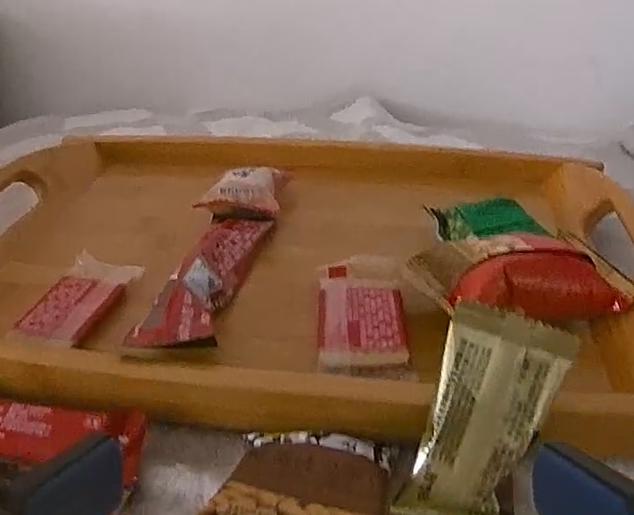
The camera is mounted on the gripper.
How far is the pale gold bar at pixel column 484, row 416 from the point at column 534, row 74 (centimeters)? 50.8
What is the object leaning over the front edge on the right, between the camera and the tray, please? A gold-wrapped snack bar
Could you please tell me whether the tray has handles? Yes, the tray has cut-out handles at its left and right ends.
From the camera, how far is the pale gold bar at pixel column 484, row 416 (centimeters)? 19.4
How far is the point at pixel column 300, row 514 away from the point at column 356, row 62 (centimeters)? 54.6
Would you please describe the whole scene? Several packaged snacks in red, pink, green and other wrappers lie on a wooden tray, with a gold packet leaning over its front edge. More packages sit in front of the tray on a pale surface, and a plain, light wall is behind it. Two dark gripper tips are visible at the bottom corners.
